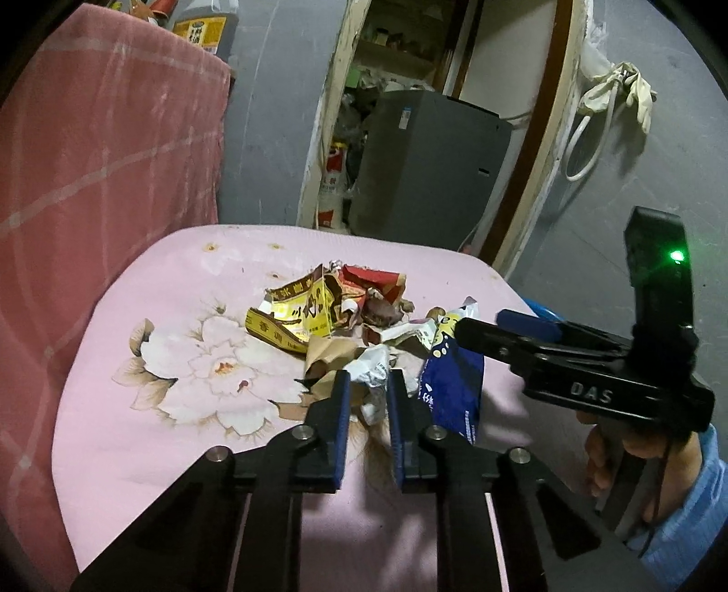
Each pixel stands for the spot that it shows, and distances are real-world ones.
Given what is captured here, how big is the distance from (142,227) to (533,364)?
0.37 metres

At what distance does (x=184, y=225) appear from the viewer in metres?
0.35

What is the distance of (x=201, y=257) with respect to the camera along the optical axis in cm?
22.3

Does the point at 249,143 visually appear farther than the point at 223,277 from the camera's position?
Yes

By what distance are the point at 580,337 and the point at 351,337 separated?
0.17 metres

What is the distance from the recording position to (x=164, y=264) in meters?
0.21

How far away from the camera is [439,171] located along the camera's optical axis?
102.6 cm

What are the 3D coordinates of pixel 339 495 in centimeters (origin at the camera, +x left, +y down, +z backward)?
(1.2, 8.6, -10.5)

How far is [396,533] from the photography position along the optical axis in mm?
94

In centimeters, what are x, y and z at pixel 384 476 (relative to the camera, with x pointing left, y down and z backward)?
(-0.9, 8.1, -11.6)

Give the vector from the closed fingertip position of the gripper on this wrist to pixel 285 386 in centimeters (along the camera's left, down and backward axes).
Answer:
(4.5, 1.0, -1.8)

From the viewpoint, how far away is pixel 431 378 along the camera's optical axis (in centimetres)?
15.2

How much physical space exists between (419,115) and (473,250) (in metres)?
0.64

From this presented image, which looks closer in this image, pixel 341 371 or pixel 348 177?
pixel 341 371

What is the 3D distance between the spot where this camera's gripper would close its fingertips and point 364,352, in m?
0.01

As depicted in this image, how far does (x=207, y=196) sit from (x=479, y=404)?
53.5 cm

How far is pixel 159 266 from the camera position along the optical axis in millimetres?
204

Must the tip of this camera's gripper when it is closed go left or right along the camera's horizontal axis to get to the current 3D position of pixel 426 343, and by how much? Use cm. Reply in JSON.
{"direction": "right", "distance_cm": 4.0}

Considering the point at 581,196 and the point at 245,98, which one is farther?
the point at 581,196

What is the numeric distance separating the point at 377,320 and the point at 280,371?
0.09 meters

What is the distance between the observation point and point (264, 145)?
53.2 cm

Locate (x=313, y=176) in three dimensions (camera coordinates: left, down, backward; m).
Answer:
(0.127, -0.318, -0.620)

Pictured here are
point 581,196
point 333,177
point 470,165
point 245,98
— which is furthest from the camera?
point 333,177

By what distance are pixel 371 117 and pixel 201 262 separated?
1412 millimetres

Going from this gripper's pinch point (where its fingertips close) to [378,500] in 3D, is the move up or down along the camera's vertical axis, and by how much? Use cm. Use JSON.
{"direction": "down", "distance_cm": 5.4}

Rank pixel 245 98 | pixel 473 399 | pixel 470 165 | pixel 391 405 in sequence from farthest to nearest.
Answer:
pixel 470 165 > pixel 245 98 > pixel 473 399 > pixel 391 405

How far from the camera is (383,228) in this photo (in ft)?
3.80
